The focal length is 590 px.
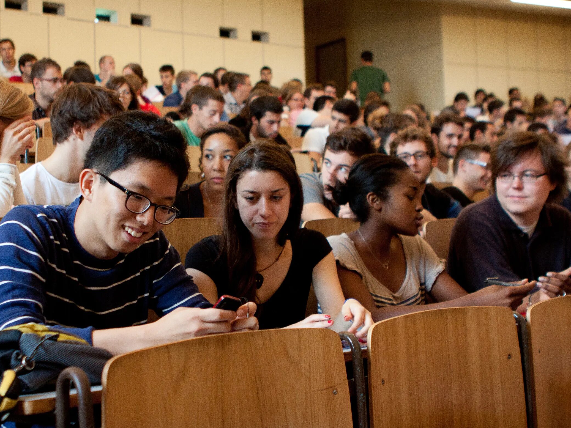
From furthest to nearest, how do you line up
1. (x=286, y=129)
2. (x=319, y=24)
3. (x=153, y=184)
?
(x=319, y=24) → (x=286, y=129) → (x=153, y=184)

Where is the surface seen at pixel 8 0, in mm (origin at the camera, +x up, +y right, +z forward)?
(2681, -3481, 7629)

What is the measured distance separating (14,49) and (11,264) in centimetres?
700

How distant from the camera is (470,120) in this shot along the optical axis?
6.56 metres

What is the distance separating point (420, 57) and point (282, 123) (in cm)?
506

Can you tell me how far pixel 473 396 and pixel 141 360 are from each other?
79 cm

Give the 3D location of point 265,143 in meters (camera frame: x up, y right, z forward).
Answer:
(0.23, -0.06, 1.95)

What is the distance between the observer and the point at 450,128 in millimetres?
4421

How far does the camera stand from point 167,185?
52.7 inches

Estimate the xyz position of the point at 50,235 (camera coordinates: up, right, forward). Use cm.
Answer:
(-5, -52, 132)

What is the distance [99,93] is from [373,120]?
143 inches

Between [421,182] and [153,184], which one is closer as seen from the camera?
[153,184]

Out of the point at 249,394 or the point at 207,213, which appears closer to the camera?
the point at 249,394

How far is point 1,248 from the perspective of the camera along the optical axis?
126cm

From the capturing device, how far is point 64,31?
787 centimetres

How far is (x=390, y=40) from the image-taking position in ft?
36.6

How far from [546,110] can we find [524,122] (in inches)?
34.8

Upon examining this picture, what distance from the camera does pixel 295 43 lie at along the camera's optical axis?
962 cm

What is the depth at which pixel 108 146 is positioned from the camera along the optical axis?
1.33m

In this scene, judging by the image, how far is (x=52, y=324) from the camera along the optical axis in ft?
4.04

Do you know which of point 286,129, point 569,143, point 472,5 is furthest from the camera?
point 472,5

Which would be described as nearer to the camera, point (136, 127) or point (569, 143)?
point (136, 127)

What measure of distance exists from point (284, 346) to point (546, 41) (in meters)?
11.8
